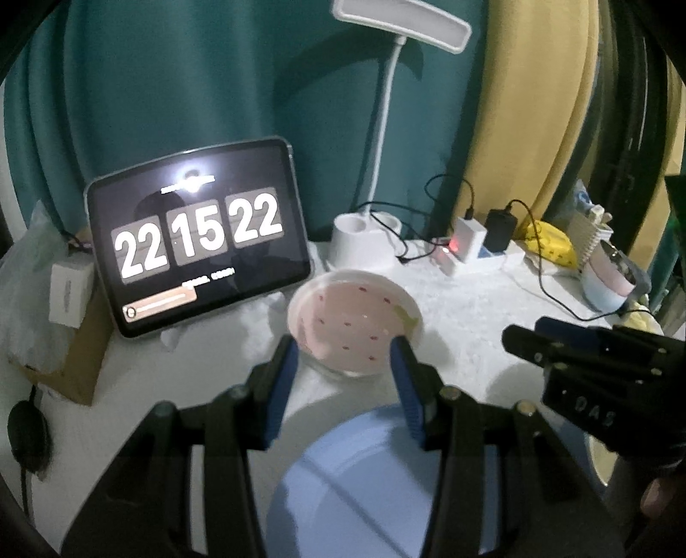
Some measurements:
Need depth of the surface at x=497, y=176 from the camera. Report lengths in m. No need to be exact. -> Around 0.35 metres.
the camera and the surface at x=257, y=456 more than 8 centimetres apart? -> Yes
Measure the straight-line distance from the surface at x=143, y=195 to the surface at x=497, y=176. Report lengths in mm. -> 483 millimetres or so.
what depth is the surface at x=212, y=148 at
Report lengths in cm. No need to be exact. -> Roughly 24 centimetres.
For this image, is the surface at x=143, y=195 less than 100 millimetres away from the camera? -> No
